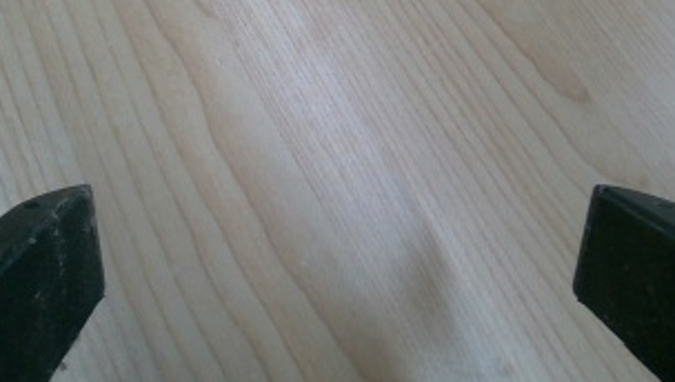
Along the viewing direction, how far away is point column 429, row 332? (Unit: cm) That's 14.6 cm.
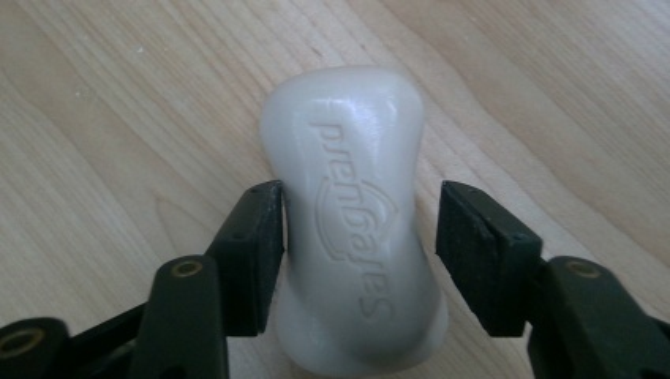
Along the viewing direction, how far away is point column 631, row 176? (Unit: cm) That's 11.9 cm.
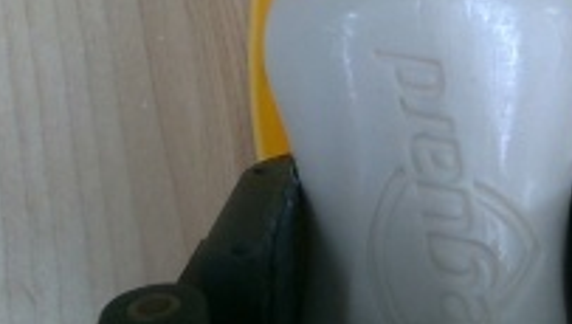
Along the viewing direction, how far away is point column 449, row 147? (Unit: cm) That's 7.4 cm.
